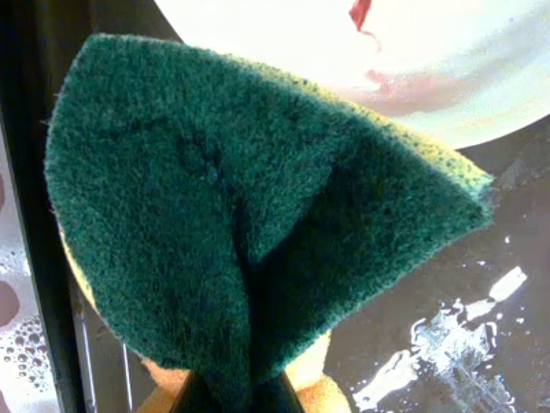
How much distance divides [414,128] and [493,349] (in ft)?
0.357

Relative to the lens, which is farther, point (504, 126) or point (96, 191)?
point (504, 126)

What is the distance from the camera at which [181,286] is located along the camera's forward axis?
8.3 centimetres

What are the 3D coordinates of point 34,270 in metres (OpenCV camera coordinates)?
(-0.084, 0.022, 0.148)

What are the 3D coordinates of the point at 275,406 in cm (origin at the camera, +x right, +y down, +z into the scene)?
(0.0, 3.1, 6.8)

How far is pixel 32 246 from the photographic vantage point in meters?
0.144

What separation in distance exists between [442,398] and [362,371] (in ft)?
0.141

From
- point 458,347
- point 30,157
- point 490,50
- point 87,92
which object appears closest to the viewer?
point 87,92

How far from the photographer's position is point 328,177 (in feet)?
0.276

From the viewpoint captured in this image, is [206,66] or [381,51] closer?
[206,66]

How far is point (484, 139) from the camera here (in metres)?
0.164

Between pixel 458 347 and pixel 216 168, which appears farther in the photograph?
pixel 458 347

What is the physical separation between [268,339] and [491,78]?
13.4 cm

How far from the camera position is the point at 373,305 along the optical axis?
0.183 m

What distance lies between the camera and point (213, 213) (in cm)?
8.5

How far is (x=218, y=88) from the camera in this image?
81mm

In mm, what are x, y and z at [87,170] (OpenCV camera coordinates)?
(-35, -7, 81)

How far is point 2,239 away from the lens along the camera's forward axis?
14.5 cm

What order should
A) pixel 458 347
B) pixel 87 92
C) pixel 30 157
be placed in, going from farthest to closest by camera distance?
pixel 458 347 → pixel 30 157 → pixel 87 92

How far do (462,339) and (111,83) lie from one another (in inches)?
7.04

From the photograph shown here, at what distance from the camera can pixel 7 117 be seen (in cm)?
13.2

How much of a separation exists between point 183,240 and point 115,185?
16mm
